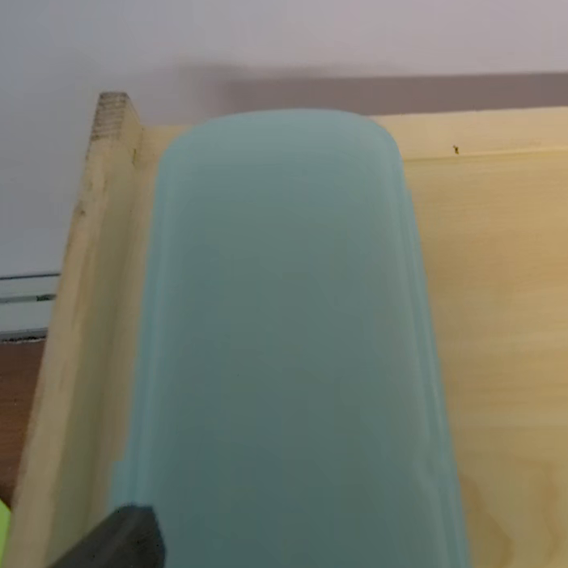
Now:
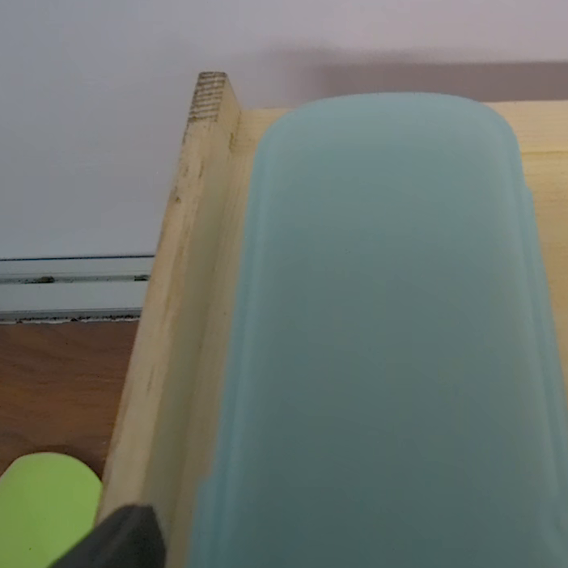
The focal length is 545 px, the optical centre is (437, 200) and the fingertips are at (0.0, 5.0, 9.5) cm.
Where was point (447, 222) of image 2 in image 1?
[336, 223]
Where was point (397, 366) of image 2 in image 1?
[292, 348]
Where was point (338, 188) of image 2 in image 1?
[237, 198]
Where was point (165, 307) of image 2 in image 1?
[74, 310]
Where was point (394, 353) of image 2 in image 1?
[289, 337]
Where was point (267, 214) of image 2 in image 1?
[171, 222]
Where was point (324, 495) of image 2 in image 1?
[230, 460]
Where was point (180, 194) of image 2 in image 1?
[84, 208]
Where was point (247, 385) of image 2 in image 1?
[160, 372]
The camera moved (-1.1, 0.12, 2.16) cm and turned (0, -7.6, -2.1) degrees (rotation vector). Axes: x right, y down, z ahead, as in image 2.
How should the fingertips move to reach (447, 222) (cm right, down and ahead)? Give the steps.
Match in image 1: (336, 223)
Lens distortion: small
Corrected for the turn = (336, 223) rotated by (0, 7.6, 2.1) degrees = (409, 220)
Disparity in x = 409 - 447 = -38 px
Pixels from centre = 409 - 437 = -28 px
Depth = (focal length × move right - pixels from centre × move ahead) / disparity = (545 × (-1.1) - (-28) × 2.16) / (-38) = (-599.5 - (-60.48)) / (-38) = -539.02 / (-38) = 14.2 cm
Right of the camera = (x - centre x) × depth / focal length = (447 - 437) × 14.2 / 545 = 0.3 cm
Down from the camera = (y - centre y) × depth / focal length = (222 - 200) × 14.2 / 545 = 0.6 cm
Offset = (right, down, depth) - fingertips = (0.3, 0.6, 14.2) - (0.0, 5.0, 9.5) = (0.3, -4.4, 4.7) cm
Would the fingertips close on that exact spot? no
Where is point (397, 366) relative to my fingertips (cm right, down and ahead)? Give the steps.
Match in image 1: (292, 348)
Lens distortion: small
Corrected for the turn = (292, 348) rotated by (0, 7.6, 2.1) degrees = (362, 340)
Disparity in x = 362 - 397 = -35 px
Pixels from centre = 362 - 437 = -75 px
Depth = (focal length × move right - pixels from centre × move ahead) / disparity = (545 × (-1.1) - (-75) × 2.16) / (-35) = (-599.5 - (-162)) / (-35) = -437.5 / (-35) = 12.5 cm
Right of the camera ≈ -0.9 cm
Down from the camera ≈ 3.5 cm
Offset = (right, down, depth) - fingertips = (-0.9, 3.5, 12.5) - (0.0, 5.0, 9.5) = (-0.9, -1.5, 3.0) cm
Would the fingertips close on that exact spot? no
